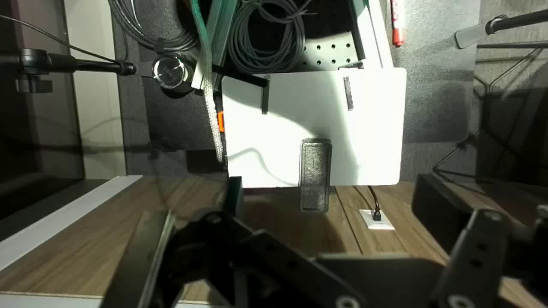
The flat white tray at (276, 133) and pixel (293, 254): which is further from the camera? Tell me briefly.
I'd go with the flat white tray at (276, 133).

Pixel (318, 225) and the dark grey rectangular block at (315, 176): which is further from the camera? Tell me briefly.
I'd go with pixel (318, 225).

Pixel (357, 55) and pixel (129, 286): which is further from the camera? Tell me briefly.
I'd go with pixel (357, 55).

